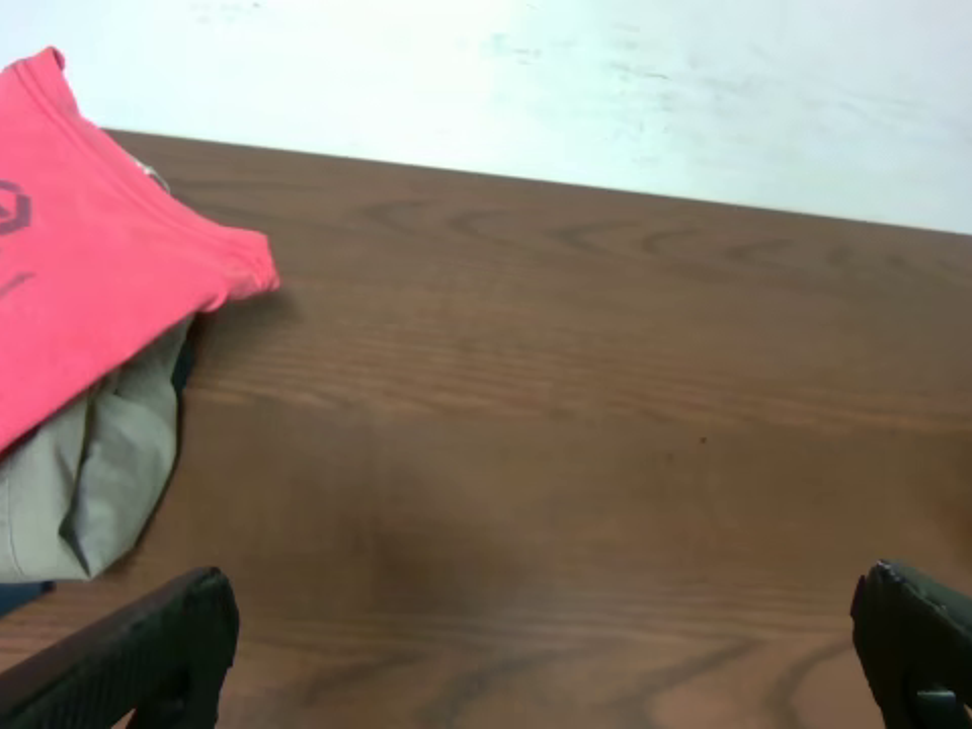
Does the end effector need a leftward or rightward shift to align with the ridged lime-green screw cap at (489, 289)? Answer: Ridged lime-green screw cap not found
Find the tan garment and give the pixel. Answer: (88, 476)
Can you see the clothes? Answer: Yes
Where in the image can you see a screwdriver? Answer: Not in view
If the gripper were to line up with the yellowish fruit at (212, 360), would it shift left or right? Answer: Not in this picture
